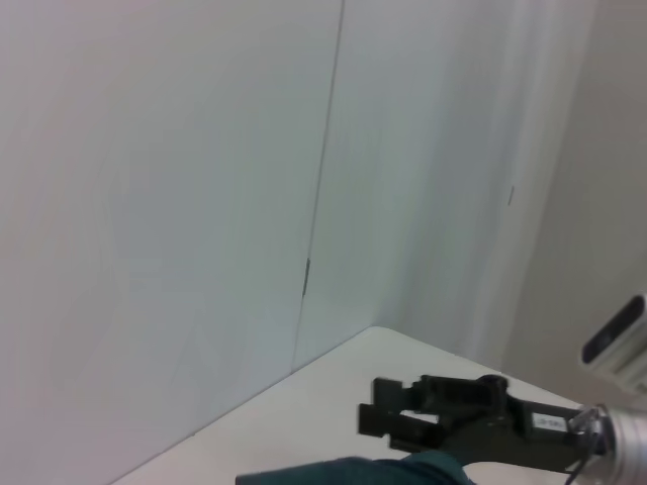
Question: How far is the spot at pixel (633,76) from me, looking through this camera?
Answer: The estimated depth of the spot at pixel (633,76) from the camera is 1461 mm.

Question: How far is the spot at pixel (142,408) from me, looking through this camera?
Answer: The estimated depth of the spot at pixel (142,408) from the camera is 521 mm.

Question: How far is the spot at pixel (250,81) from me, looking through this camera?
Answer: The estimated depth of the spot at pixel (250,81) from the camera is 508 mm.

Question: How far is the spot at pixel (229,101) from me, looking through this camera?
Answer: The estimated depth of the spot at pixel (229,101) from the camera is 495 mm.

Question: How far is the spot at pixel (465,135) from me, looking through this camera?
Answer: The estimated depth of the spot at pixel (465,135) from the camera is 949 mm.

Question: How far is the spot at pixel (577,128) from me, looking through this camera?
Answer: The estimated depth of the spot at pixel (577,128) from the camera is 1524 mm.

